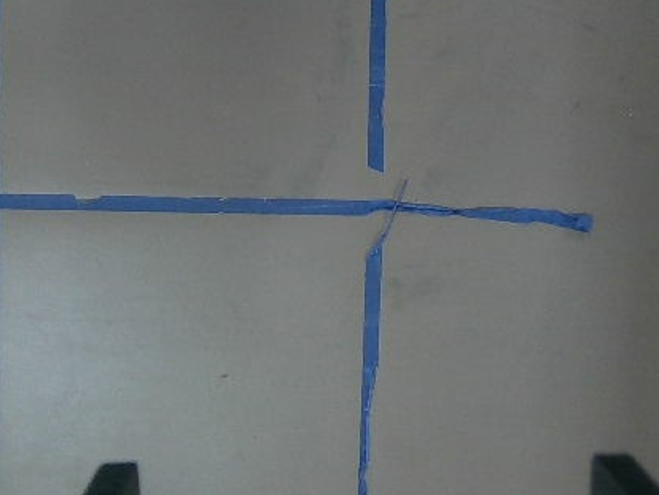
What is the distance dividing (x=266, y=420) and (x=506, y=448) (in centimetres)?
15.3

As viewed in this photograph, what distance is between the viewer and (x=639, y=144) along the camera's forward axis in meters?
0.463

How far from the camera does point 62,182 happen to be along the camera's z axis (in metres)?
0.459

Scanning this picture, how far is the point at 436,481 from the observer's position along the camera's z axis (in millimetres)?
481

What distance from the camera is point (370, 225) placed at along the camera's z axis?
1.526 feet

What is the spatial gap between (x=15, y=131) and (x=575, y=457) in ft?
1.344

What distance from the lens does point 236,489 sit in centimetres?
48.0

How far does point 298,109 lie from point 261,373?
0.169 metres

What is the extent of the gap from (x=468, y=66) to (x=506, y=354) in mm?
182

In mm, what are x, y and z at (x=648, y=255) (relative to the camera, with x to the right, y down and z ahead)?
(199, 5, 469)

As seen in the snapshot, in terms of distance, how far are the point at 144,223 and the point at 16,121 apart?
102mm

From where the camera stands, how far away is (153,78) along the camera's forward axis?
0.454 metres

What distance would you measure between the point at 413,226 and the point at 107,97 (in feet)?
0.682

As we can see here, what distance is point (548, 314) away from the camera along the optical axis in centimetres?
47.2

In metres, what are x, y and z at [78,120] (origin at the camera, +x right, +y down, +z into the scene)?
(-0.157, -0.080, 0.456)

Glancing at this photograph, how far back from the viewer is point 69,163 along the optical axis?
1.504ft

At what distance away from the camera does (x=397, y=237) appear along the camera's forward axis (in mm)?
466

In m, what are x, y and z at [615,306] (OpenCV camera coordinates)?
(0.179, 0.037, 0.472)
